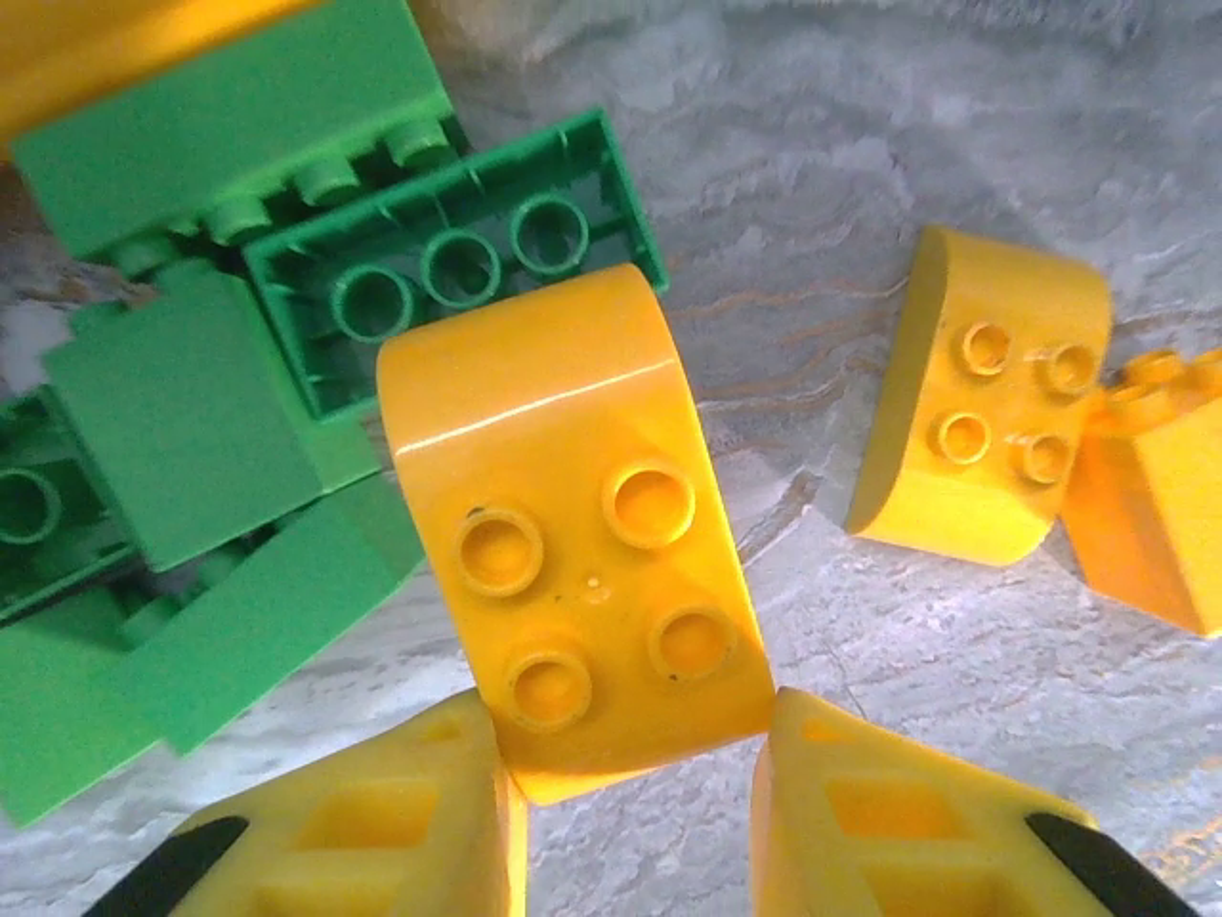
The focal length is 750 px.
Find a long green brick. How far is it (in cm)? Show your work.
Location: (312, 109)
Opposite edges: (49, 219), (432, 62)
Span in the image = √((432 - 49)² + (219 - 62)²) = 414 px
Actual span ≈ 6.3 cm
Depth = focal length × actual span / span in the image = 750 × 6.3 / 414 = 11.4 cm
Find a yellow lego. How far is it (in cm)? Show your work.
Location: (1003, 333)
Opposite edges: (945, 554), (1024, 249)
Span in the image = √((1024 - 945)² + (554 - 249)²) = 315 px
Actual span ≈ 5.9 cm
Depth = focal length × actual span / span in the image = 750 × 5.9 / 315 = 14.0 cm
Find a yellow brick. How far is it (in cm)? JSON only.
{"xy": [1142, 501], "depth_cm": 12.8}
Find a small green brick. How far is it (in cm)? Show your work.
Location: (537, 211)
Opposite edges: (280, 339), (636, 196)
Span in the image = √((636 - 280)² + (339 - 196)²) = 384 px
Actual span ≈ 6.3 cm
Depth = focal length × actual span / span in the image = 750 × 6.3 / 384 = 12.3 cm
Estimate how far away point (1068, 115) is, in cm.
14.8
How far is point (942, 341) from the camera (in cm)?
13.2
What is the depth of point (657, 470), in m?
0.077
